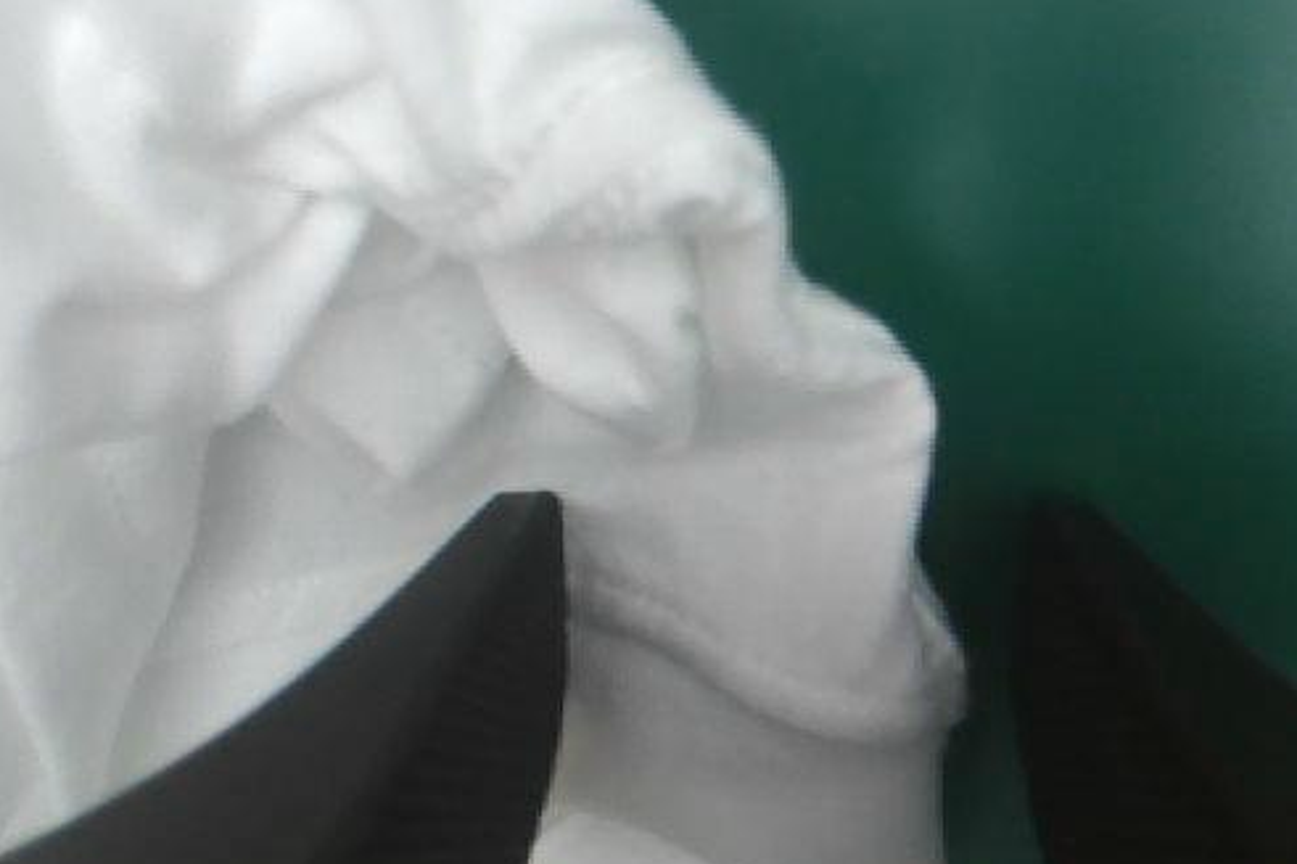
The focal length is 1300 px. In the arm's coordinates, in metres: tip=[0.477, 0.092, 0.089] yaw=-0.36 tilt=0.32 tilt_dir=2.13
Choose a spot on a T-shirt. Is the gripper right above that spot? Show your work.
T-shirt: at (730, 550)
Going straight down, the gripper lands at: (790, 590)
Gap right in the image ≈ -0.005 m
Gap up in the image ≈ 0.005 m
Image right, in the arm's axes = (cos(yaw), sin(yaw)) = (cos(-0.36), sin(-0.36)) = (0.936, -0.352)
Image up, in the arm's axes = (-sin(yaw), cos(yaw)) = (0.352, 0.936)
Move = gap right × image right + gap up × image up = -0.005 × (0.936, -0.352) + 0.005 × (0.352, 0.936) = (-0.003, 0.006) m
New position = tip + move = (0.477, 0.092) + (-0.003, 0.006) = (0.474, 0.098) m
Distance to move = √((-0.003)² + 0.006²) = 0.007 m
Lined up (within 0.02 m)? 0.007 < 0.02, so yes
